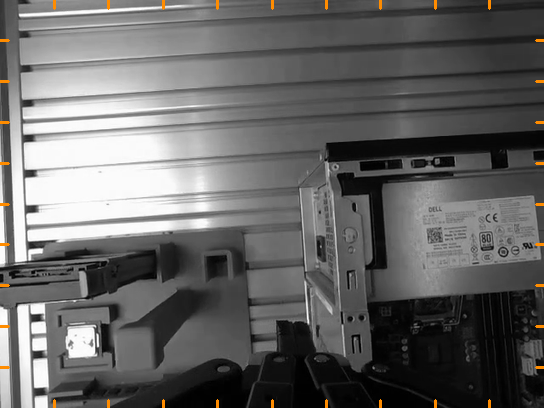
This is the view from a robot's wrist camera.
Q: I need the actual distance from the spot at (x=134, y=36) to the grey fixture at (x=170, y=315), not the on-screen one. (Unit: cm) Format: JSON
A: {"result_cm": 31.1}
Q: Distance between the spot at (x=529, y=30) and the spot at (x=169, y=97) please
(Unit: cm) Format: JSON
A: {"result_cm": 42.6}
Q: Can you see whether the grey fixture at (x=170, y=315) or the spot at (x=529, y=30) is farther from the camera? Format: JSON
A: {"result": "spot at (x=529, y=30)"}
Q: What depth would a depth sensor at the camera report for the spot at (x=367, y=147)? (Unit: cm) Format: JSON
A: {"result_cm": 20.7}
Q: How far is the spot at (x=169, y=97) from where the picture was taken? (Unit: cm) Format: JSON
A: {"result_cm": 37.8}
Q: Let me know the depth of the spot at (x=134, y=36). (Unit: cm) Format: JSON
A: {"result_cm": 38.1}
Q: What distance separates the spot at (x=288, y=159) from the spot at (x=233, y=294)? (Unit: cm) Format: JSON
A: {"result_cm": 15.9}
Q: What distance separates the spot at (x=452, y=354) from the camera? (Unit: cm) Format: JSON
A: {"result_cm": 35.2}
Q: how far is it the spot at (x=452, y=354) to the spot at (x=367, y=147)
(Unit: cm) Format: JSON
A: {"result_cm": 27.4}
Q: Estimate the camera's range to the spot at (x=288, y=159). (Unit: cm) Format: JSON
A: {"result_cm": 37.7}
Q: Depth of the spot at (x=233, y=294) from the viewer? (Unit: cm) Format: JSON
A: {"result_cm": 36.3}
